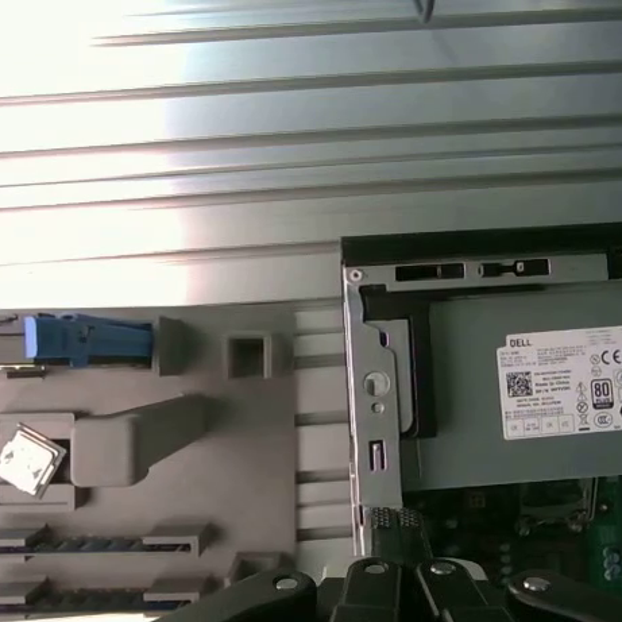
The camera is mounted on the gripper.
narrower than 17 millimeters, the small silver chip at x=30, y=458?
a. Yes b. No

b

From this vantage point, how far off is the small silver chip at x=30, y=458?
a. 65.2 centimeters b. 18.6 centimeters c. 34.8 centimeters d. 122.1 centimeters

c

